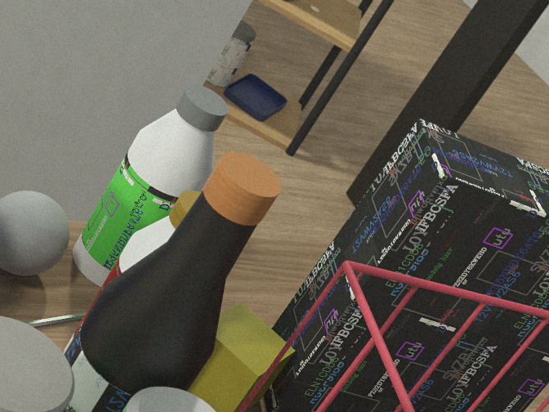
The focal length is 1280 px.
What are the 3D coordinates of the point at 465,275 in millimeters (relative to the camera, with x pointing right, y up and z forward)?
(115, -42, 773)

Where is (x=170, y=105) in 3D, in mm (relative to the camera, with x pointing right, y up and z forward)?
(-107, 104, 1325)

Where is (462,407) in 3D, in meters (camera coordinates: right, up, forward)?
(0.125, -0.133, 0.848)

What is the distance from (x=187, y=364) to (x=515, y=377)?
319 mm

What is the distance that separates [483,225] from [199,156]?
0.590 feet

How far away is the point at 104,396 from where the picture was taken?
59.7 cm

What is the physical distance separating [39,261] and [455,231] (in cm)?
25.1

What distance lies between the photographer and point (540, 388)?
84.9cm

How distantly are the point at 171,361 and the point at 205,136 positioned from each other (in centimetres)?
23.7

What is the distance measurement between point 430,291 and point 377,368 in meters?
0.068

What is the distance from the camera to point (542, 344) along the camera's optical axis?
2.699 ft

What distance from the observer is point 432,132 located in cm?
76.0

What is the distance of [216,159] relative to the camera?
2645 millimetres

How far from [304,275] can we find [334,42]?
1.760 metres

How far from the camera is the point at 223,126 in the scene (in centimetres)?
277.0

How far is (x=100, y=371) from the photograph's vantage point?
1.947ft

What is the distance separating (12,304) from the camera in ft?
2.568

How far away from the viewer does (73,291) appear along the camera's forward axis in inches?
32.35
